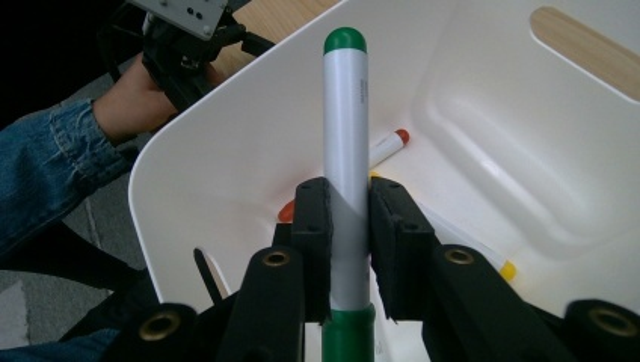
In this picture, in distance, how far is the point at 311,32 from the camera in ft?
0.594

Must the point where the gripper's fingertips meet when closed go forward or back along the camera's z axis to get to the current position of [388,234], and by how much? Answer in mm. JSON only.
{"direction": "back", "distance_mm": 34}

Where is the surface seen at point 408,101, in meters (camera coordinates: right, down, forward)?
(0.078, -0.069, 0.286)

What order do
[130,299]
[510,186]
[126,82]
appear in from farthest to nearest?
[130,299] → [126,82] → [510,186]

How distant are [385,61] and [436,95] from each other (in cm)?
7.7

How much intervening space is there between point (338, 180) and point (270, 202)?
0.640 ft

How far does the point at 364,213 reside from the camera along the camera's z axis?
0.314 feet

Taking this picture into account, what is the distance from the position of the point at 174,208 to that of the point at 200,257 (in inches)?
1.26

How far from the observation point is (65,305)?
1023 millimetres

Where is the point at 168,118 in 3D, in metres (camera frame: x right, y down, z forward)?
(-0.153, -0.063, 0.330)

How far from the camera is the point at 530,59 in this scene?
218 millimetres

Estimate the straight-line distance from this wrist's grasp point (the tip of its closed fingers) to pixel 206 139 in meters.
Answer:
0.115

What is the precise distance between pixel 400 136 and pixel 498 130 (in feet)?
0.255

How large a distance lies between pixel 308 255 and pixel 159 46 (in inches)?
10.72

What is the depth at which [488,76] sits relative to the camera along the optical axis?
0.252 m

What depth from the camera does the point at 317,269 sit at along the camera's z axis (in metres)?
0.074

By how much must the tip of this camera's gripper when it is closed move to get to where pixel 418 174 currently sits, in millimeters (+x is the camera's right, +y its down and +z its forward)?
(75, -12, 165)

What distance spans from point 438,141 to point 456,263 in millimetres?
235

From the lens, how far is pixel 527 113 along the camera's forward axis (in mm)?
245

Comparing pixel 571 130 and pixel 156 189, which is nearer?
pixel 156 189

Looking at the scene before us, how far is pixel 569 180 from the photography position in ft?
0.779

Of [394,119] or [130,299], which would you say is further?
[130,299]

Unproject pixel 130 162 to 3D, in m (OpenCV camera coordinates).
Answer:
(-0.199, -0.020, 0.344)

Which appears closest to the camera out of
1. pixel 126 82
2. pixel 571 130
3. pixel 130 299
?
pixel 571 130

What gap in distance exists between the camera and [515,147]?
259mm

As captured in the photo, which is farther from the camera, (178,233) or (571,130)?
(571,130)

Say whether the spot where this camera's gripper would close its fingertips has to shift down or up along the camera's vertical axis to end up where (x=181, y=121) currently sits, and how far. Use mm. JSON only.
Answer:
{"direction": "up", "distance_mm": 38}
